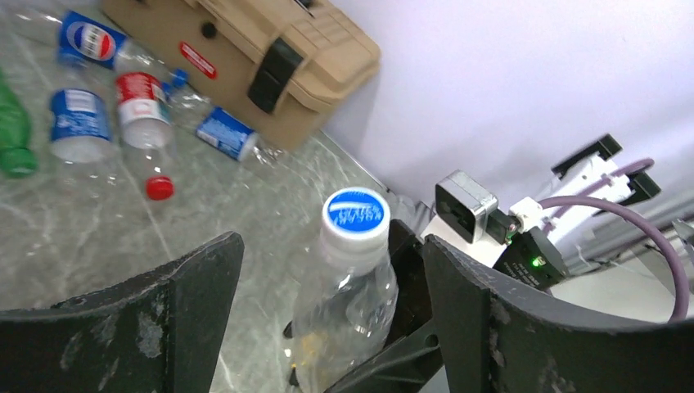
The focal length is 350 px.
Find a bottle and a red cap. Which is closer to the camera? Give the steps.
Bottle: at (348, 292), depth ≈ 17.3 cm
Red cap: at (157, 184), depth ≈ 44.2 cm
Depths: 17.3 < 44.2
Closer: bottle
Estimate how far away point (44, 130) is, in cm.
44.3
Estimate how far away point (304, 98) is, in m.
0.511
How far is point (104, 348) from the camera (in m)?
0.065
